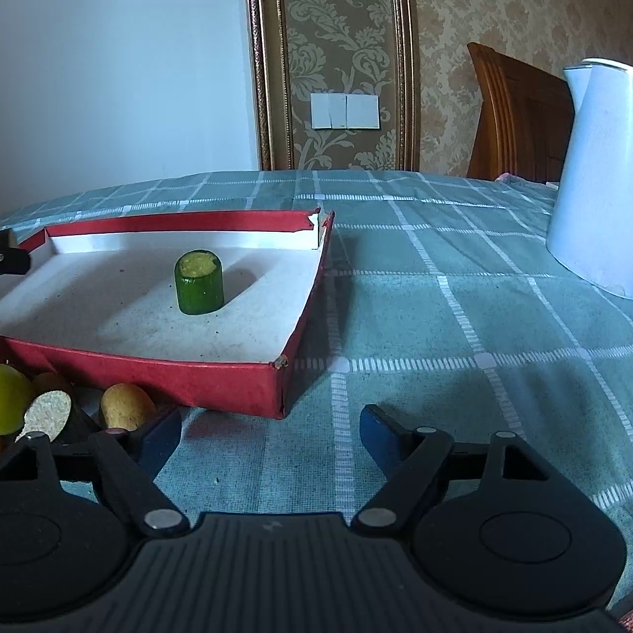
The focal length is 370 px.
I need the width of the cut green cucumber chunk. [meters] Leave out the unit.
0.032
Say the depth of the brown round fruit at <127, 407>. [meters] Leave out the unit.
0.152
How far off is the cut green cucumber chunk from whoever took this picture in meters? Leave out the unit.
0.235
